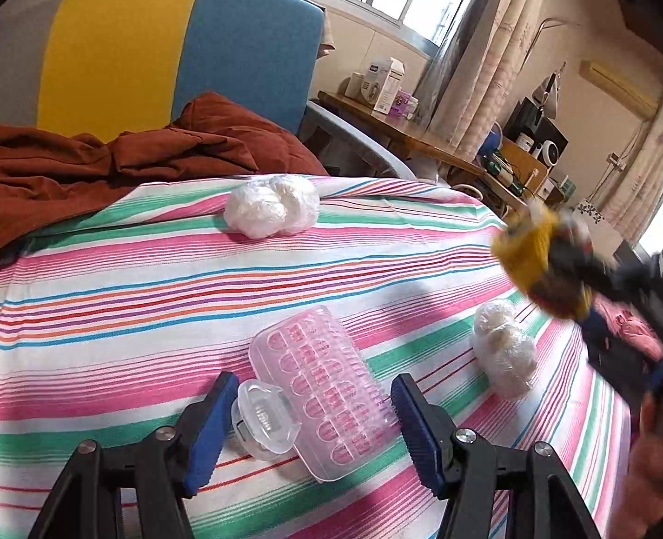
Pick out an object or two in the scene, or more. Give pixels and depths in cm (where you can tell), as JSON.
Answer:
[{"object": "striped bedcover", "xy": [83, 302], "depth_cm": 10.8}, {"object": "rust-brown garment", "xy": [97, 163], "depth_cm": 16.2}, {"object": "clear pink plastic case", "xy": [323, 390]}]

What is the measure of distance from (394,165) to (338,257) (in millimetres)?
395

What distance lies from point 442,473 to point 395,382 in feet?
0.152

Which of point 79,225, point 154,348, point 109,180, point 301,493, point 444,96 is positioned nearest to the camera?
point 301,493

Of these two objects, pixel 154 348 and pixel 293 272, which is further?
pixel 293 272

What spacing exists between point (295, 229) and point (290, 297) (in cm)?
5.7

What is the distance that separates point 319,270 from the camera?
0.197 metres

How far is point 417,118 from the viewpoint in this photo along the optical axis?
123.3 centimetres

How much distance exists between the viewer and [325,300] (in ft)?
0.583

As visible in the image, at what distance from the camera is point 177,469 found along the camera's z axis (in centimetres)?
5.4

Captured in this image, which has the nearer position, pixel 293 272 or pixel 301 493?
pixel 301 493

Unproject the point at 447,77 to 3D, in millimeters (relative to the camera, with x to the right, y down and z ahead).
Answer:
(588, -975, 1106)

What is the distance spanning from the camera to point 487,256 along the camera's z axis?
0.339 m

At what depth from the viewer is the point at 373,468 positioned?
0.349 ft

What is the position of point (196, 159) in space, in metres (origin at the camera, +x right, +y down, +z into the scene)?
(-0.107, -0.092, 0.201)

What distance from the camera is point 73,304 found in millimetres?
104

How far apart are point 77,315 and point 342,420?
140mm

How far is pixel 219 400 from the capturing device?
3.43 inches
